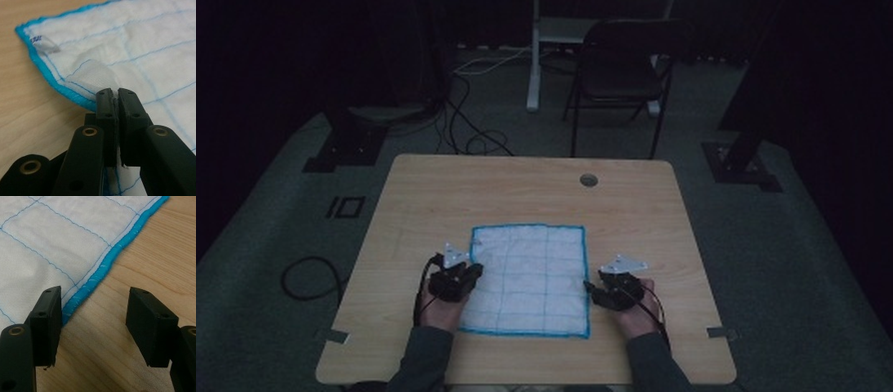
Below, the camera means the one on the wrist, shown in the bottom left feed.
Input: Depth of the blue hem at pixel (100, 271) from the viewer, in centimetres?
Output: roughly 13cm
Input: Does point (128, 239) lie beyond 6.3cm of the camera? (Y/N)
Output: Y
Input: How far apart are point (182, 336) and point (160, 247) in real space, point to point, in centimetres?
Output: roughly 10cm
